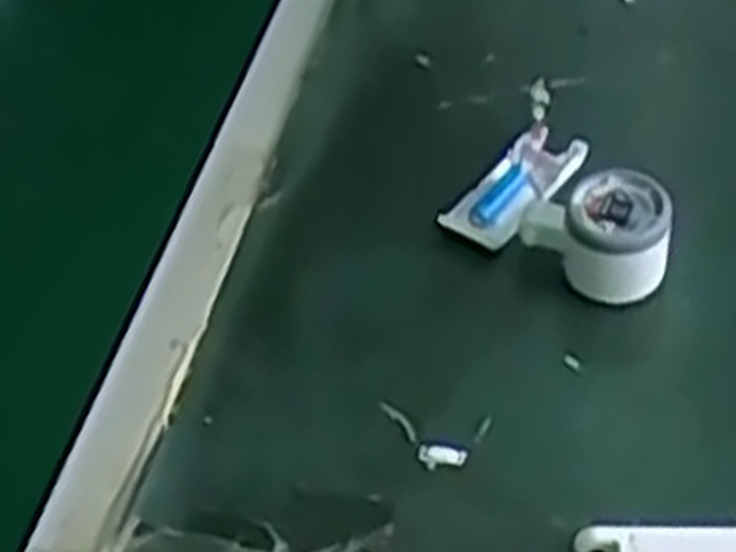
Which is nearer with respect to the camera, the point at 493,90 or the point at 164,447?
the point at 164,447

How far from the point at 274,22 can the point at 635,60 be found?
0.244 meters

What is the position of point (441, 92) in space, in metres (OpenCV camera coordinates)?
(0.048, -0.117, 0.909)

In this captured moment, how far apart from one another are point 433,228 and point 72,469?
9.75 inches

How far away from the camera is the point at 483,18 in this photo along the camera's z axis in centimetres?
95.8

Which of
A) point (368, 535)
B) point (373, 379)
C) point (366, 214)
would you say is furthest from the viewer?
point (366, 214)

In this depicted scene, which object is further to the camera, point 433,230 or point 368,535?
point 433,230

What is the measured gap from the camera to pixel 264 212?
837mm

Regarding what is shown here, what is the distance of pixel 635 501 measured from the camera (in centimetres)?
66.9

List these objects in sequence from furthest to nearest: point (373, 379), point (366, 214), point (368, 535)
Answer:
point (366, 214), point (373, 379), point (368, 535)

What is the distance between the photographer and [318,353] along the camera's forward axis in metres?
0.765

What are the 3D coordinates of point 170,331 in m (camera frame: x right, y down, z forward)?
(-0.108, 0.031, 0.778)

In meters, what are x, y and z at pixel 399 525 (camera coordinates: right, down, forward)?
(0.016, 0.124, 0.689)

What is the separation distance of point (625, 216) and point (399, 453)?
0.176 meters

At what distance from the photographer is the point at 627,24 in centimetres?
97.3

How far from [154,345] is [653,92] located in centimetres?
38.0

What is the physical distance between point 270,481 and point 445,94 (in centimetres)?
31.0

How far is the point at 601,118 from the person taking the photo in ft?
3.100

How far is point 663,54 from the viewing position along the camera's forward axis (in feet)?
3.173

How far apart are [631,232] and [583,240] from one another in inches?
1.09

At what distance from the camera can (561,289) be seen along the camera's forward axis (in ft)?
2.551

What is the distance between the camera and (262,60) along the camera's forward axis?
89.8cm
